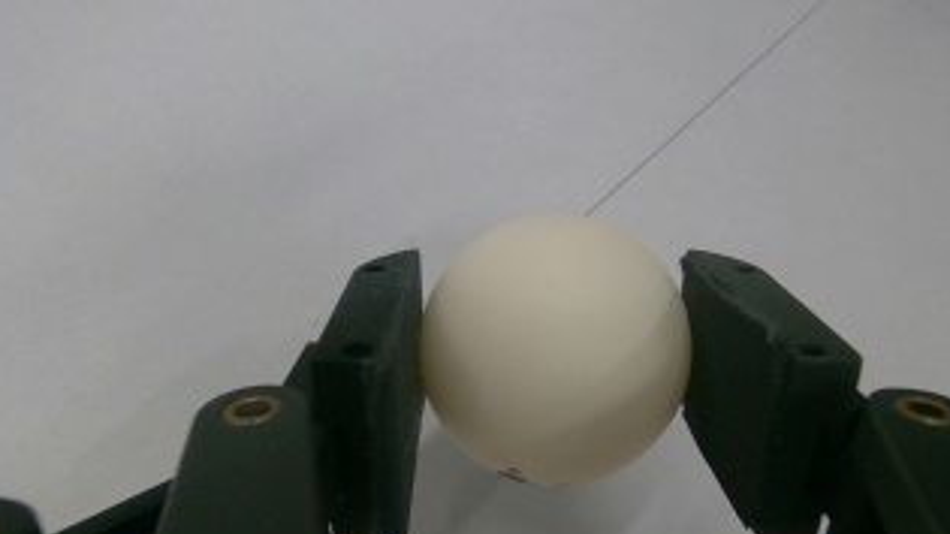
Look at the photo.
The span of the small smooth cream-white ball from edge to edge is 42 millimeters.
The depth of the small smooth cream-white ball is 96 millimeters.
